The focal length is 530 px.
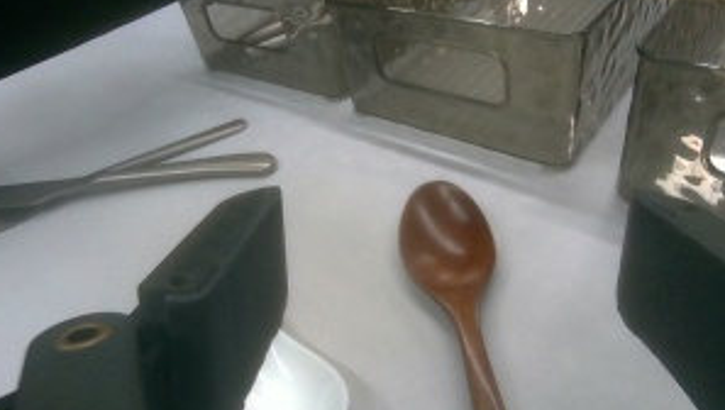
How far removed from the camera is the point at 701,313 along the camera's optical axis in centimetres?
7.5

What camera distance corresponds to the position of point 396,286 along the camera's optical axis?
236 millimetres

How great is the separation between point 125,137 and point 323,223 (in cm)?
18.5

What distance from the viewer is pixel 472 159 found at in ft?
0.96

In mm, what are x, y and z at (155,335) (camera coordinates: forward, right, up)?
(69, -26, -16)

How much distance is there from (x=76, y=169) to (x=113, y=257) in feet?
0.34

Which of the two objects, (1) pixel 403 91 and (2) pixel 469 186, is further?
(1) pixel 403 91

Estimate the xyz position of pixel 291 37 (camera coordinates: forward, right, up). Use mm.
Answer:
(352, -46, 111)

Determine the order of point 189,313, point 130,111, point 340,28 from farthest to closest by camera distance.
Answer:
point 130,111 → point 340,28 → point 189,313

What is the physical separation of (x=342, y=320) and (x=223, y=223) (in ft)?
0.49

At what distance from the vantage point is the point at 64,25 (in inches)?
23.69

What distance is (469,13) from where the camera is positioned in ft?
1.41

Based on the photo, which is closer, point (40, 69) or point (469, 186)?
point (469, 186)

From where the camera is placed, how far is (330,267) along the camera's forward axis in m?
0.25

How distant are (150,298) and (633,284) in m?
0.08

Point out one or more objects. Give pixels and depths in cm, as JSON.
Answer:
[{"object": "wooden spoon", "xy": [450, 259], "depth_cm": 22.0}]

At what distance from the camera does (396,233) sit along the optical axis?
0.26 m

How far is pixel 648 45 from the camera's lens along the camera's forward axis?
200 mm
